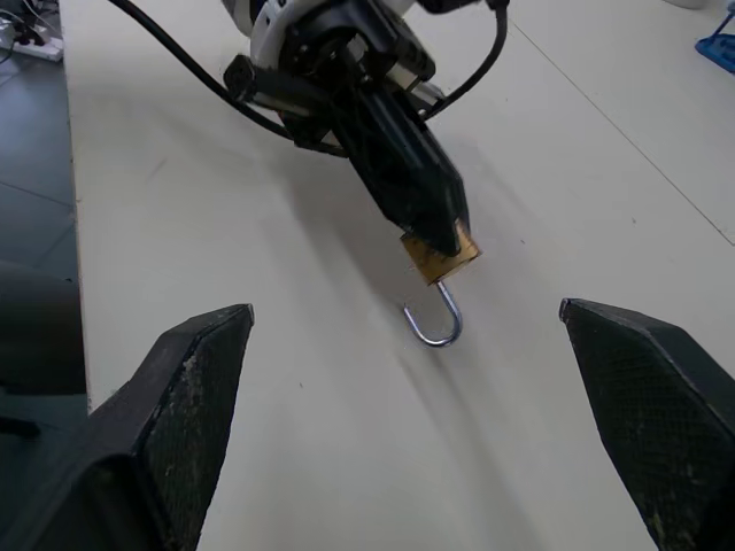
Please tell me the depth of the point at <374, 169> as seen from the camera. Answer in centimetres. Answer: 17.7 cm
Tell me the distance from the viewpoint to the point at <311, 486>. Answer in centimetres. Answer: 16.7 cm
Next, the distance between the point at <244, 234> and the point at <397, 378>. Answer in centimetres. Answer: 10.7 cm
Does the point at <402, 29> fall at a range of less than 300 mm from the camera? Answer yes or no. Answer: yes
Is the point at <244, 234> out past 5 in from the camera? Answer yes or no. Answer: yes
